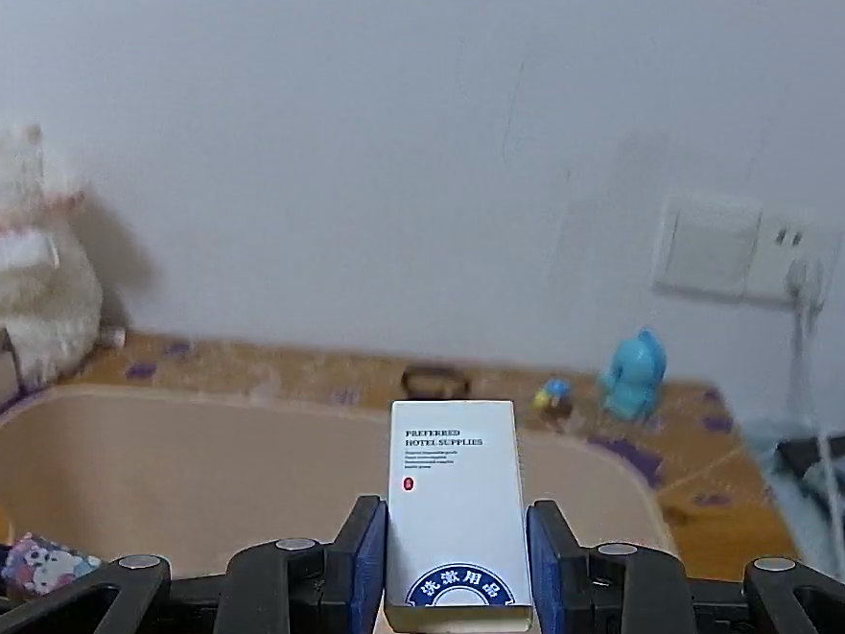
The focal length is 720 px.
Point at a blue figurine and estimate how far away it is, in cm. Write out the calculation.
Position in the image: (636, 373)
Edge pixels: (616, 415), (655, 336)
Size in pixels = sqrt((655 - 616)^2 + (415 - 336)^2) = 88 px
True size ≈ 7.7 cm
Depth = focal length * true size / size in pixels = 720 * 7.7 / 88 = 63.0 cm
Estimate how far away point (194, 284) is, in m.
0.657
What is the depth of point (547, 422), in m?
0.585
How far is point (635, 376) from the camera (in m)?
0.585
